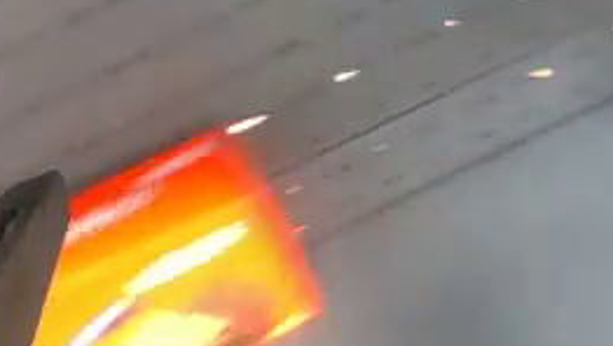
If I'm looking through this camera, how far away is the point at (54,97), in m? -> Roughly 0.280 m from the viewpoint.
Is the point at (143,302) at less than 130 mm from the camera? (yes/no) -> No.
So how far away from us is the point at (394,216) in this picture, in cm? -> About 37.8 cm from the camera.
